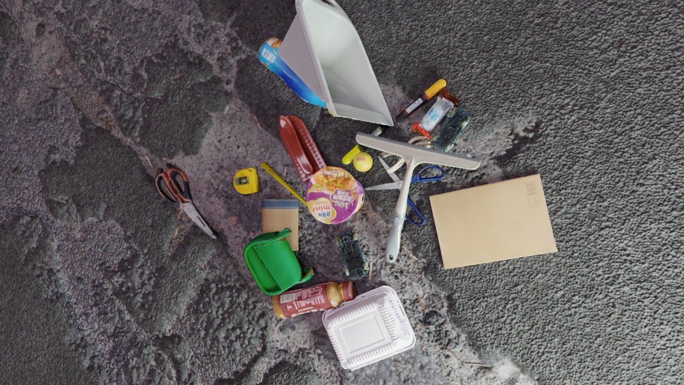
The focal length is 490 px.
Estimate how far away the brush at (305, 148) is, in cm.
103.5
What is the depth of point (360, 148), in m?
1.01
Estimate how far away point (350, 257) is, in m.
1.00
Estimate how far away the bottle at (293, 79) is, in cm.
103.7
